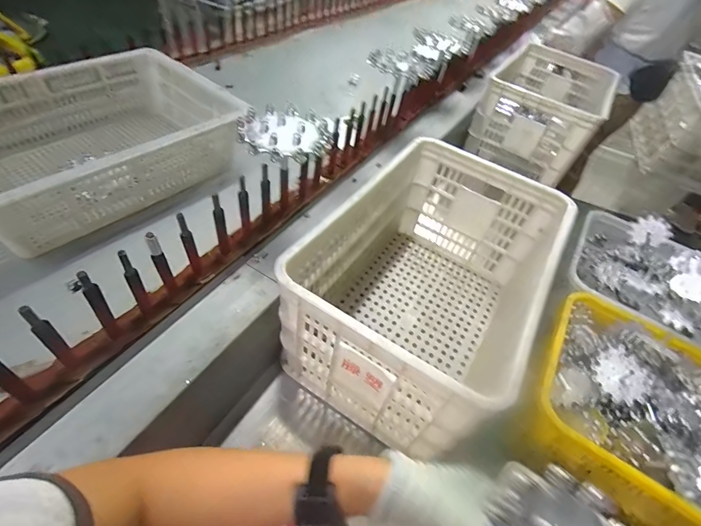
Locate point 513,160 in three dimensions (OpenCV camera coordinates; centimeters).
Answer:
(54.3, -34.2, 122.4)

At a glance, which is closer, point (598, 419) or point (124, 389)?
point (124, 389)

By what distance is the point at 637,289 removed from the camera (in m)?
1.29

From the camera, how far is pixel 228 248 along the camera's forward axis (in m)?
0.62

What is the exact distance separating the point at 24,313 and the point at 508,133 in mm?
1238

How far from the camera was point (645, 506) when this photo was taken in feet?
3.38

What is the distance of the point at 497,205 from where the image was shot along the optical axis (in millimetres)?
816

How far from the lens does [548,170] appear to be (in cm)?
114.9

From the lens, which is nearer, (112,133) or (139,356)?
(139,356)

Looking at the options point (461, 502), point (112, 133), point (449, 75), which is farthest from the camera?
point (449, 75)

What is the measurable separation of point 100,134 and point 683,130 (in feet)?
7.50

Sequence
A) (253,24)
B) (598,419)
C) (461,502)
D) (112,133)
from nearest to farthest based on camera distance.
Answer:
(461,502), (112,133), (598,419), (253,24)

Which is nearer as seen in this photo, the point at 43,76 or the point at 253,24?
the point at 43,76

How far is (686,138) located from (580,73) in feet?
2.59

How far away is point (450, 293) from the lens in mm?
879

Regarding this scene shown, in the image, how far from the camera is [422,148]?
0.80m

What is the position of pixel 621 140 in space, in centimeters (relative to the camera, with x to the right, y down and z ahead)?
(167.7, -75.5, 226.6)

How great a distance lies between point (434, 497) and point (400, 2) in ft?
6.94

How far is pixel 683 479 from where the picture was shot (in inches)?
35.49

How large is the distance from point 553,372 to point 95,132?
54.46 inches

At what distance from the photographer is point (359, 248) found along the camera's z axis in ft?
2.57

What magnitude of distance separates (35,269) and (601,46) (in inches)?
72.64

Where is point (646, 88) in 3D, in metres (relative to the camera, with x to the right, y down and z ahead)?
(1.133, -0.668, 1.402)
